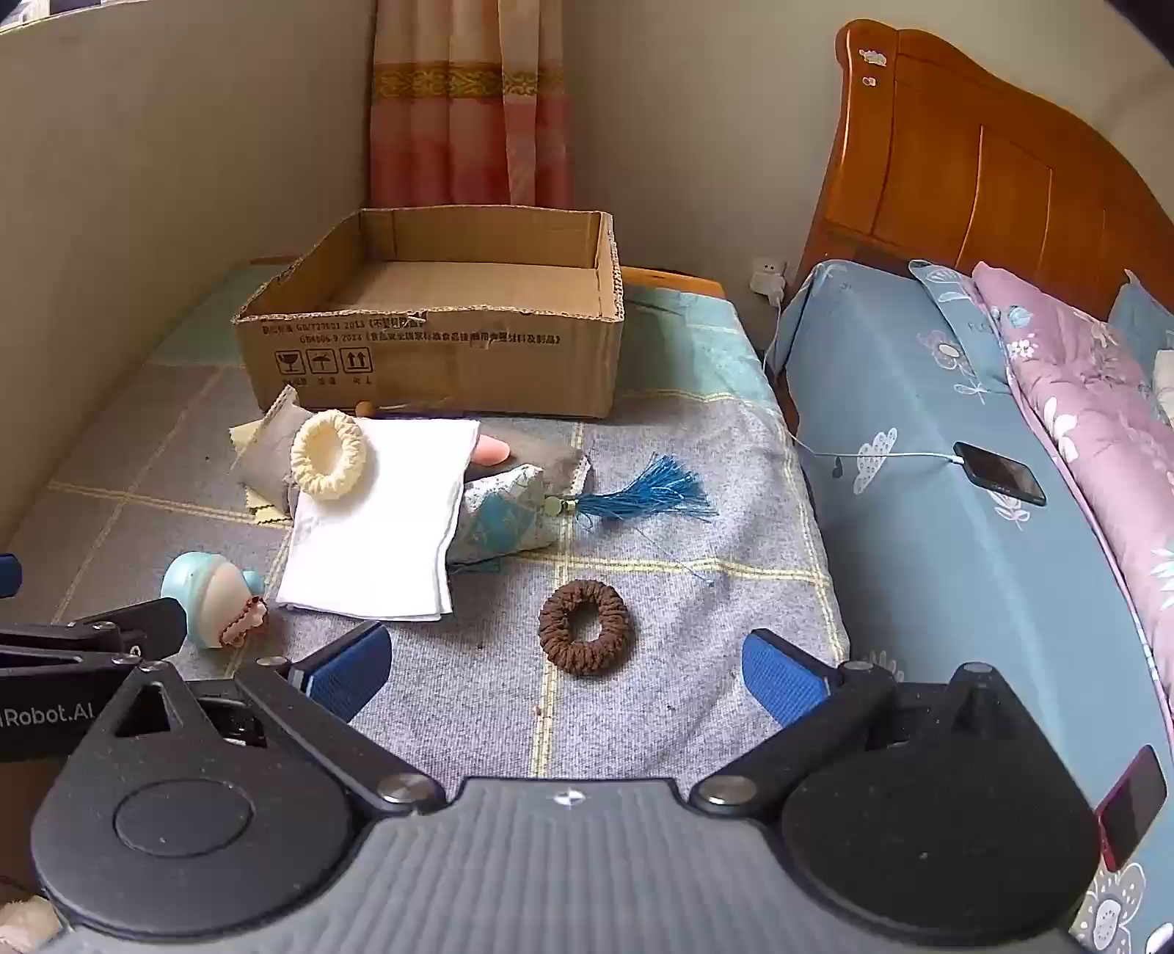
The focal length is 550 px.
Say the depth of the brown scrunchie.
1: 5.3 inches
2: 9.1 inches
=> 2
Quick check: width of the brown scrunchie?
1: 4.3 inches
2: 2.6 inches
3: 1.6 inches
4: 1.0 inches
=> 3
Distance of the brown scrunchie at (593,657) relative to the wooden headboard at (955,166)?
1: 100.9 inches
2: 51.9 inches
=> 2
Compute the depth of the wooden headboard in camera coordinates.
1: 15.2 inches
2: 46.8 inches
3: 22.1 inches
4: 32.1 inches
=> 4
